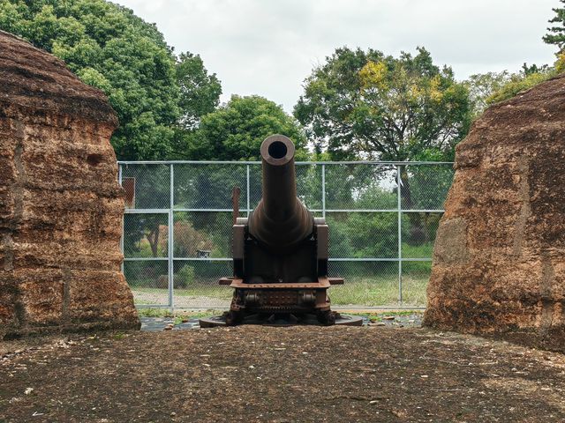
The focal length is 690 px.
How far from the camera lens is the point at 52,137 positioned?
580 centimetres

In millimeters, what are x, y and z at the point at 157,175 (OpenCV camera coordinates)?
(-2320, -664, 12742)

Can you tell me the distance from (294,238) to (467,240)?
3.18 m

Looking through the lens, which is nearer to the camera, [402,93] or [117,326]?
[117,326]

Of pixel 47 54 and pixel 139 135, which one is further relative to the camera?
pixel 139 135

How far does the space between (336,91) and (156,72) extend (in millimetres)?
9820

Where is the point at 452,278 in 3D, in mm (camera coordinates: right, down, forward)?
(1475, 586, 5953)

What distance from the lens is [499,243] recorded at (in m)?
5.65

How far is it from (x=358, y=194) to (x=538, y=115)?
7.15m

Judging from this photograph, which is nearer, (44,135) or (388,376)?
(388,376)

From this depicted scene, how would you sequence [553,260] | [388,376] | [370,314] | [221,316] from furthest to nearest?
[370,314] → [221,316] → [553,260] → [388,376]

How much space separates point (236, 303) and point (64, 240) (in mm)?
3451

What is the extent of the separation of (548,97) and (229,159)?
18666 millimetres

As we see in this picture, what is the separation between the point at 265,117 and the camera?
2517 cm

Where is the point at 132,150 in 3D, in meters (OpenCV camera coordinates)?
(-4.61, -1.89, 21.16)

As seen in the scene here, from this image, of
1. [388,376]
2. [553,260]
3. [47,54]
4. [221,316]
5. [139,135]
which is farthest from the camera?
[139,135]

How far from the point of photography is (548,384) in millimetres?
4266

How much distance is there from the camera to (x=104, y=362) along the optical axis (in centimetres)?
480

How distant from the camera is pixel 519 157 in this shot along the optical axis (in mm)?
5652

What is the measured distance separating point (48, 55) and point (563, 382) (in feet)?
16.9

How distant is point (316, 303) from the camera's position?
28.3ft

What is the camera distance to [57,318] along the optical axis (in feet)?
18.3

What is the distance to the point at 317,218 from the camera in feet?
30.8
